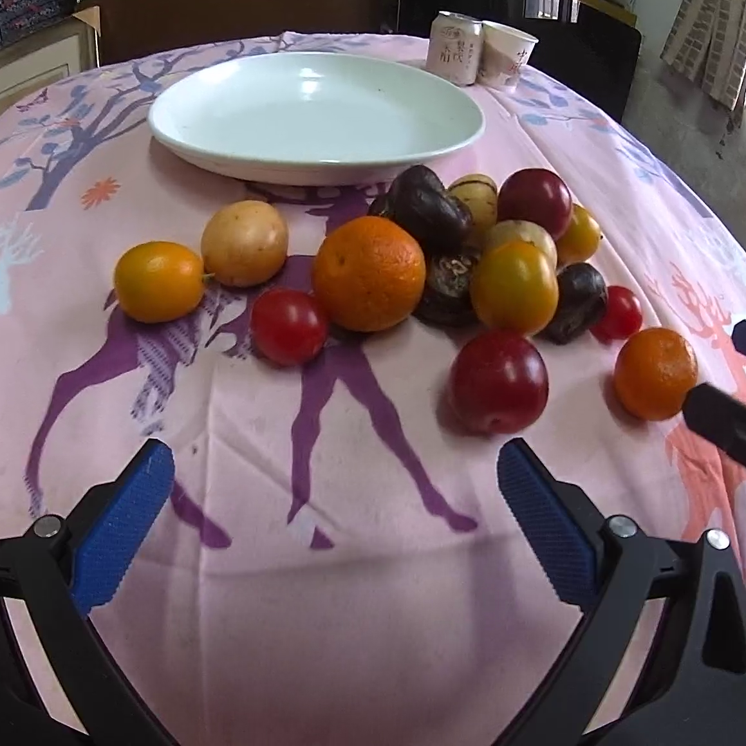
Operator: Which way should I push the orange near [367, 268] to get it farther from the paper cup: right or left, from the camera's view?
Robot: left
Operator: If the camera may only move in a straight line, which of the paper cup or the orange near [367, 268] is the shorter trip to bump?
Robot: the orange
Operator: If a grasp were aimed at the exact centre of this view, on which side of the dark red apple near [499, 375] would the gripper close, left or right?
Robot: left
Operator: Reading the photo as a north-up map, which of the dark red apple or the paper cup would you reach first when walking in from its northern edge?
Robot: the paper cup
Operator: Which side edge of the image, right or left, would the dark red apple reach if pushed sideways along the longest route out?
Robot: left
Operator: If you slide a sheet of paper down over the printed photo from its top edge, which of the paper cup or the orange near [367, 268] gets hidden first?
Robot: the paper cup
